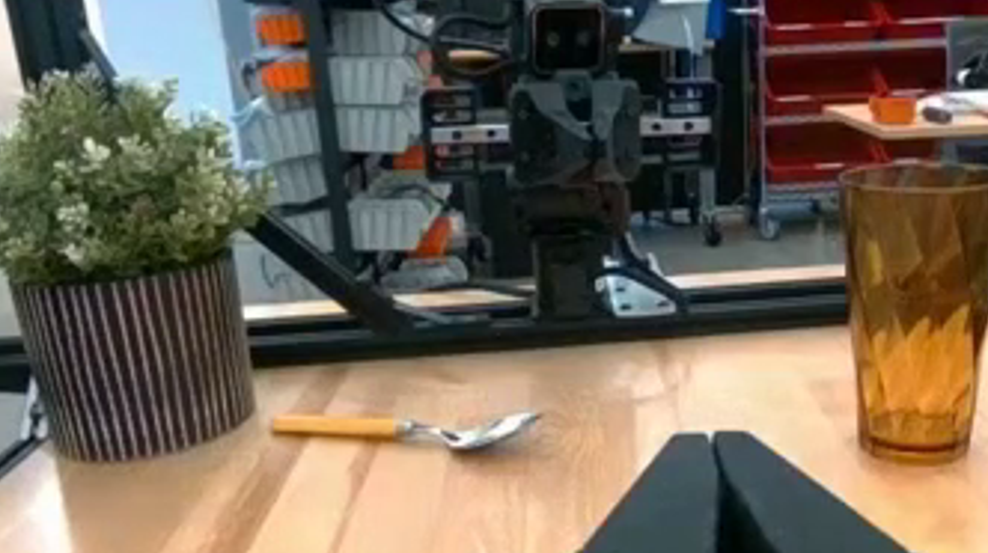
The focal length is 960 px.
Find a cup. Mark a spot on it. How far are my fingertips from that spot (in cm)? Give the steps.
Where the fingertips would meet: at (702, 468), depth ≈ 10.9 cm
Cup: at (921, 209), depth ≈ 49.3 cm
Forward = object depth − fingertip depth = 49.3 − 10.9 = 38.4 cm
Right of the fingertips ≈ 15.0 cm
Down from the fingertips ≈ -6.8 cm
Straight-line distance = √(forward² + right² + down²) = √(38.4² + 15.0² + (-6.8)²) = 41.8 cm
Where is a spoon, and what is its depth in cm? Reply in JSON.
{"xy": [373, 429], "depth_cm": 60.3}
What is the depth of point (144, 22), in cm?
515.1
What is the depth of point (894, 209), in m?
0.499
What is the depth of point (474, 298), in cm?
83.1
